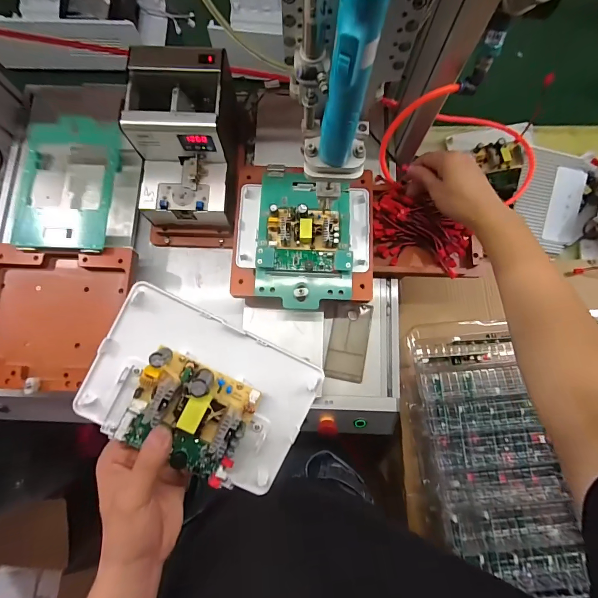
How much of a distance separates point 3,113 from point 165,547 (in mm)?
695

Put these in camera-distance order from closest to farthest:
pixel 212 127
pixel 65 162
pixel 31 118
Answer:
pixel 212 127 < pixel 65 162 < pixel 31 118

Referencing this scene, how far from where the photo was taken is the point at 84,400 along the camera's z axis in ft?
0.976

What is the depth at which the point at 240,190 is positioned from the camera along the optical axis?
1.648ft

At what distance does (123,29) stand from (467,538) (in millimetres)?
1034

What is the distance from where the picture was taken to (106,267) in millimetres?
492

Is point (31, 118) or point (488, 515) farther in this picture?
point (31, 118)

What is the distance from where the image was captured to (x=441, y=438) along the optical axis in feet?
1.621

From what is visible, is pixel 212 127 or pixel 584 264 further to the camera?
pixel 584 264

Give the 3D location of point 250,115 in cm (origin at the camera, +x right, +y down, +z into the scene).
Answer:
(-8.4, -32.0, 59.7)

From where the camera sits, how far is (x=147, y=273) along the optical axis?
556 mm

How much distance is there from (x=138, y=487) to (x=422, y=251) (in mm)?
473

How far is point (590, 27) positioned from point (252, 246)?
1024mm

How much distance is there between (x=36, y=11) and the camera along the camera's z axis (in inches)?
32.07

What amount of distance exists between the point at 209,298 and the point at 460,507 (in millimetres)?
467

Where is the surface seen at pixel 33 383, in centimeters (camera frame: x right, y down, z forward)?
(-34.3, 11.0, 44.4)

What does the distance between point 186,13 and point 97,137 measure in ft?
1.699

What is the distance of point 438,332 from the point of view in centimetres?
63.8

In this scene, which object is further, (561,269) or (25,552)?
(25,552)

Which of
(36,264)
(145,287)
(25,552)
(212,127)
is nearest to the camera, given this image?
(145,287)

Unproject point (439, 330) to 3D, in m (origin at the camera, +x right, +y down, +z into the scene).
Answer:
(0.260, 0.058, 0.637)

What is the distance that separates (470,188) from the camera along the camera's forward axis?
41.6 cm

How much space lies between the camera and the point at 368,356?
522 mm
